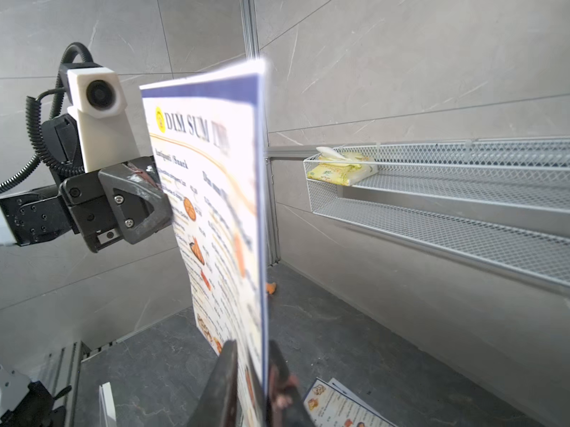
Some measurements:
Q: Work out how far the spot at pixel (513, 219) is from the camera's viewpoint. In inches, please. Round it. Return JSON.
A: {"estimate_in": 17}
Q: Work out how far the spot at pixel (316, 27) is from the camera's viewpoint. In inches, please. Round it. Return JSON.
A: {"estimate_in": 24}
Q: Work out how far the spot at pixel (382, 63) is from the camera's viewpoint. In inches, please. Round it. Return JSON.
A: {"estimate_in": 21}
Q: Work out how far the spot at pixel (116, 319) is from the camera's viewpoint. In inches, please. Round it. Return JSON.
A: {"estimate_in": 28}
